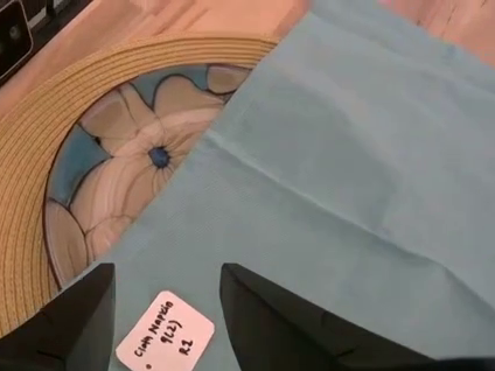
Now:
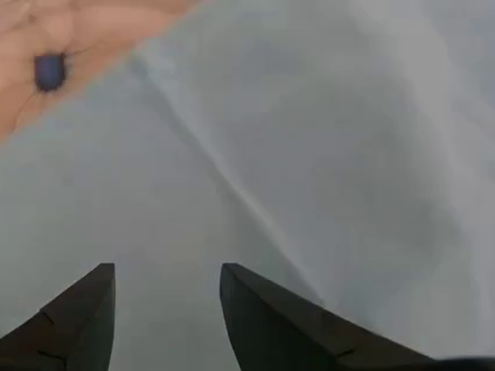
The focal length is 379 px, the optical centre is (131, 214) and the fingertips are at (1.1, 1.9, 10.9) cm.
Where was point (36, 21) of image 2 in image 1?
[140, 132]
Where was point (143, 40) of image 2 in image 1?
[208, 124]
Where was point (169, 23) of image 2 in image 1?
[219, 111]
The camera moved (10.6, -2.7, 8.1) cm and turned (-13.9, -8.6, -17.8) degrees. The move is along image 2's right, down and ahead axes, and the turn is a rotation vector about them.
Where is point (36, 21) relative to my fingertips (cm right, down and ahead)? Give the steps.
Same point in image 1: (140, 132)
Lens distortion: small
Corrected for the turn = (140, 132) rotated by (13.9, 8.6, 17.8) degrees = (243, 44)
Parallax in x = 243 - 36 = 207 px
Pixels from centre = 243 - 131 = 112 px
Depth = (focal length × move right - pixels from centre × move ahead) / parallax = (379 × 10.6 - 112 × 8.1) / 207 = (4017.4 - 907.2) / 207 = 3110.2 / 207 = 15.0 cm
Right of the camera = (x - centre x) × depth / focal length = (36 - 131) × 15.0 / 379 = -3.8 cm
Down from the camera = (y - centre y) × depth / focal length = (21 - 214) × 15.0 / 379 = -7.6 cm
From the fingertips = (right, down, depth) - fingertips = (-3.8, -7.6, 15.0) - (1.1, 1.9, 10.9) = (-4.9, -9.5, 4.1) cm
Is that point where the fingertips would close? no
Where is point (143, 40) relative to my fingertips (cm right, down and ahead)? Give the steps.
Same point in image 1: (208, 124)
Lens distortion: small
Corrected for the turn = (208, 124) rotated by (13.9, 8.6, 17.8) degrees = (322, 55)
Parallax in x = 322 - 143 = 179 px
Pixels from centre = 322 - 131 = 191 px
Depth = (focal length × move right - pixels from centre × move ahead) / parallax = (379 × 10.6 - 191 × 8.1) / 179 = (4017.4 - 1547.1) / 179 = 2470.3 / 179 = 13.8 cm
Right of the camera = (x - centre x) × depth / focal length = (143 - 131) × 13.8 / 379 = 0.4 cm
Down from the camera = (y - centre y) × depth / focal length = (40 - 214) × 13.8 / 379 = -6.3 cm
From the fingertips = (right, down, depth) - fingertips = (0.4, -6.3, 13.8) - (1.1, 1.9, 10.9) = (-0.7, -8.2, 2.9) cm
Is that point where the fingertips would close? no
